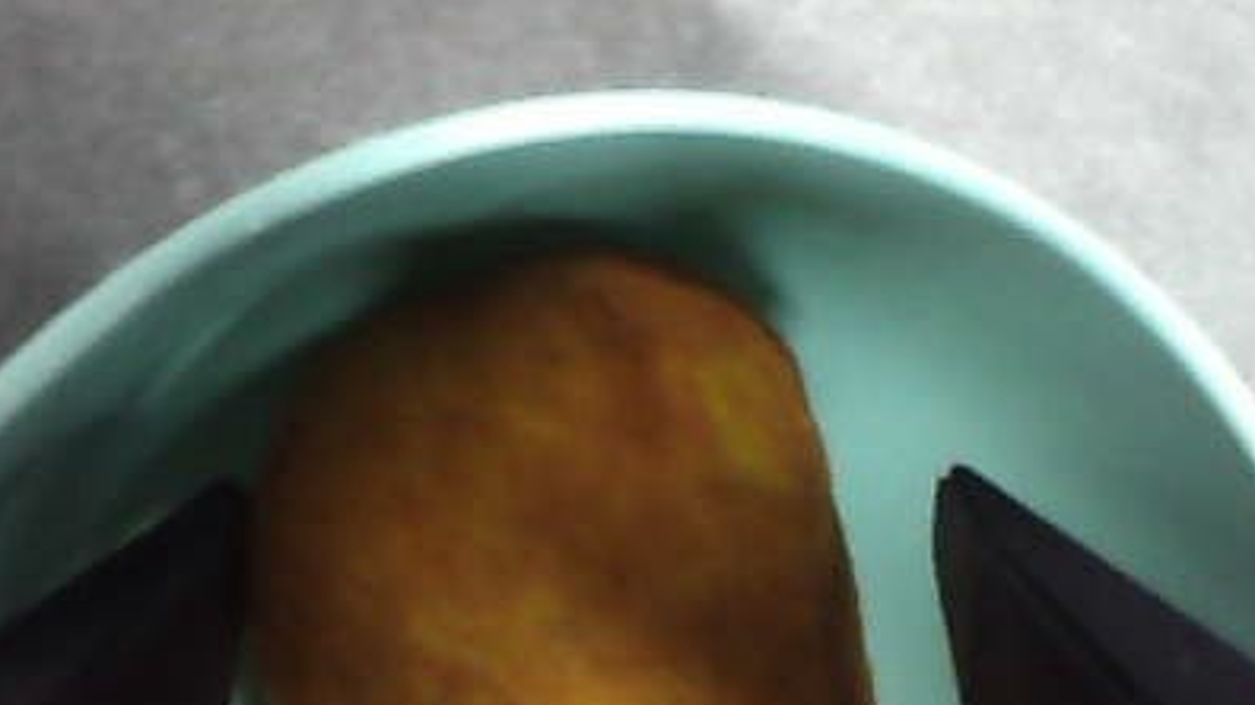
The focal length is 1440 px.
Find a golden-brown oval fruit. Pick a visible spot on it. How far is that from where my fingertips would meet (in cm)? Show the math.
Where the fingertips would meet: pixel (610, 516), depth ≈ 12.3 cm
Golden-brown oval fruit: pixel (557, 598), depth ≈ 10.5 cm
Ahead = object depth - fingertip depth = 10.5 - 12.3 = -1.8 cm
Right of the fingertips ≈ -0.4 cm
Down from the fingertips ≈ 0.2 cm
Straight-line distance = √(ahead² + right² + down²) = √((-1.8)² + (-0.4)² + 0.2²) = 1.9 cm
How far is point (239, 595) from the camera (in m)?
0.120
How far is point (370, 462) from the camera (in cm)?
11.2
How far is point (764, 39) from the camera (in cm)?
16.4
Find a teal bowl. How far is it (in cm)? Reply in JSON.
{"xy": [961, 325], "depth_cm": 12.9}
